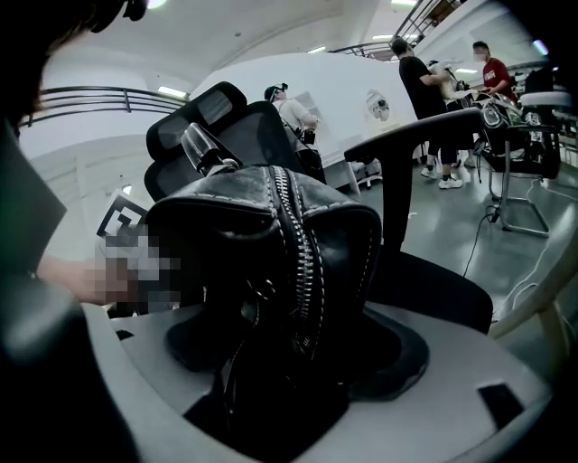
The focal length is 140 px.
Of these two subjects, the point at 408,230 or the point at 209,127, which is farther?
the point at 408,230

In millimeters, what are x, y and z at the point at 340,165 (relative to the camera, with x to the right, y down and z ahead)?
(784, -1068, 1972)

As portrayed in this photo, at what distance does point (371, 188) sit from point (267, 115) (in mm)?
2060

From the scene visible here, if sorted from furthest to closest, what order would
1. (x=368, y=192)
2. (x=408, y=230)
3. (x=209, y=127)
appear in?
(x=368, y=192) → (x=408, y=230) → (x=209, y=127)

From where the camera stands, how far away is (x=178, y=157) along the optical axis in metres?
0.341

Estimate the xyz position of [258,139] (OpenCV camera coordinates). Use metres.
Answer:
(-0.099, -0.286, 0.369)

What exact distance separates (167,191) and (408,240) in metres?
1.351

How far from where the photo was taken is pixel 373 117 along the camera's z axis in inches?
64.02

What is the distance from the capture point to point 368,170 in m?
1.915

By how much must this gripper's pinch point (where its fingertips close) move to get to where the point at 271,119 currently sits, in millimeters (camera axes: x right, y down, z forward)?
(-57, -421, 263)

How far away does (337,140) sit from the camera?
6.130ft

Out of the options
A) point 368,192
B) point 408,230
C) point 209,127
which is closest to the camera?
point 209,127

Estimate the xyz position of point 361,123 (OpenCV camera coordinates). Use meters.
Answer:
(1.145, -1.755, 1.704)

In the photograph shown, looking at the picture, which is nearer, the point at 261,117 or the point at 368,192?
the point at 261,117

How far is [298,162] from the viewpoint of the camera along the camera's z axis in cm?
38.6

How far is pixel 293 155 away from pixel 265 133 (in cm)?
11.5

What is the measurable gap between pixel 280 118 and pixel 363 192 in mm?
1945

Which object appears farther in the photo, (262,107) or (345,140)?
(345,140)

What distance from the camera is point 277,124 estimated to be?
374mm

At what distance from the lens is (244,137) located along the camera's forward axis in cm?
36.4

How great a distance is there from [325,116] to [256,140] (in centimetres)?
217.4

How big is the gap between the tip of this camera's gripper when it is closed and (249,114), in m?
0.525

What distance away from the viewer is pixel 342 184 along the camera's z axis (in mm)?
2188

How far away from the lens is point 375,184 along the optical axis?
6.475 feet

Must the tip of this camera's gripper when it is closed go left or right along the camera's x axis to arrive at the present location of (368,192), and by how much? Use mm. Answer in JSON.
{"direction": "right", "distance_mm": 1177}

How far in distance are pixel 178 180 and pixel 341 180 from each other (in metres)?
2.285
